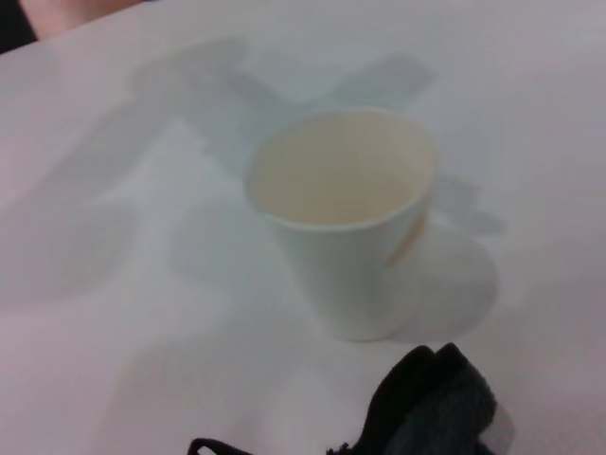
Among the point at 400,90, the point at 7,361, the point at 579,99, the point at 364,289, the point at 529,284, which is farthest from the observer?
the point at 400,90

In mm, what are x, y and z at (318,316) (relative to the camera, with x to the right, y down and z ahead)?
(4, 39, 255)

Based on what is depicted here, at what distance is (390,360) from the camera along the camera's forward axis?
0.243 metres

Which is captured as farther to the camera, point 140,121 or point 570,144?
point 140,121

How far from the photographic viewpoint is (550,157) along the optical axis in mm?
305

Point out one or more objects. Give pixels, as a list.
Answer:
- rag (431, 407)
- cup (346, 213)

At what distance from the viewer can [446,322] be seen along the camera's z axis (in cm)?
24.9

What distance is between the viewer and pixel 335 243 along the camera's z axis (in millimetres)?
195

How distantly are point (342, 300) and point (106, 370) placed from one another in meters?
0.122

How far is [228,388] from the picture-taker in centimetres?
25.0

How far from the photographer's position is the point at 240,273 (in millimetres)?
296

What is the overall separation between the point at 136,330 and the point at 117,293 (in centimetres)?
3.0

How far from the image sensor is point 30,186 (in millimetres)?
394

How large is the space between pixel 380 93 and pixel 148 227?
0.174 m

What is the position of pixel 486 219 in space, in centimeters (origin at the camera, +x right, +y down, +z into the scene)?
(8.8, -0.5, 28.6)

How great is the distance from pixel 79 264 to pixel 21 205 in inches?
3.44

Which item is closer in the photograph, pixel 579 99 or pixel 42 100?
pixel 579 99

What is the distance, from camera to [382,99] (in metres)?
0.378
